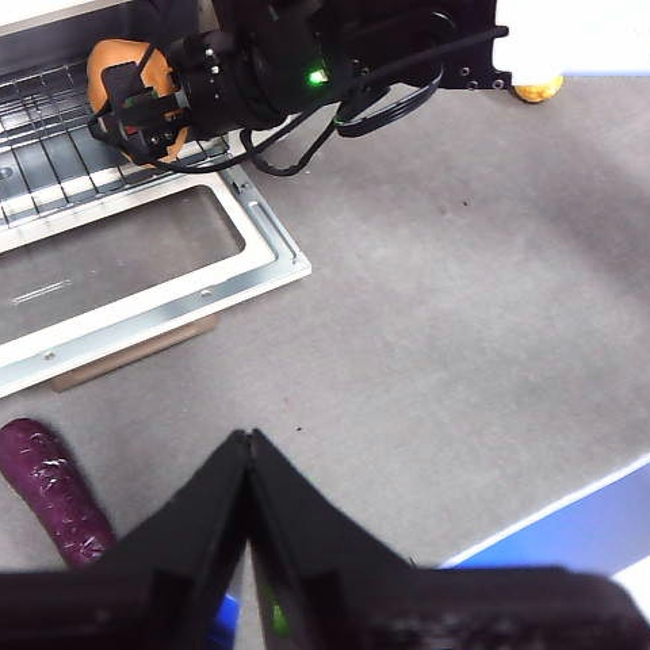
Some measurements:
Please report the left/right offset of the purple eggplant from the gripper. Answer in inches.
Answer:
5.0 in left
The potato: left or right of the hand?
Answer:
left
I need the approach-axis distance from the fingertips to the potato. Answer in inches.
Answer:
14.8 in
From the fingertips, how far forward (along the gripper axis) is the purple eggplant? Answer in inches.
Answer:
9.1 in
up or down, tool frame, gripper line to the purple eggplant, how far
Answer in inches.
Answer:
6.7 in down
